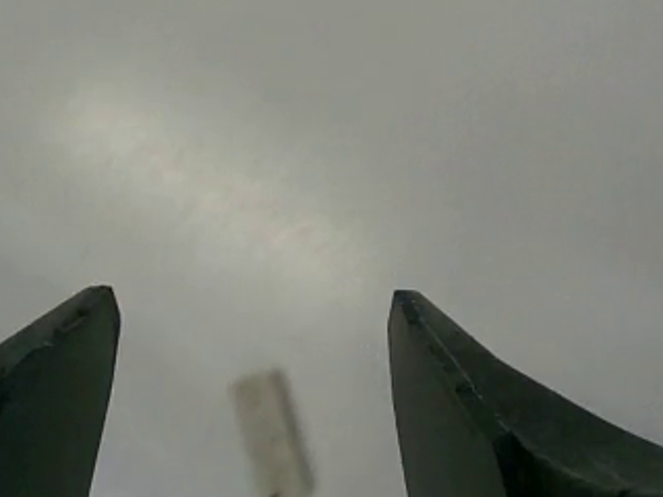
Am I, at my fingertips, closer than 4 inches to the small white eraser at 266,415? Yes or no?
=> No
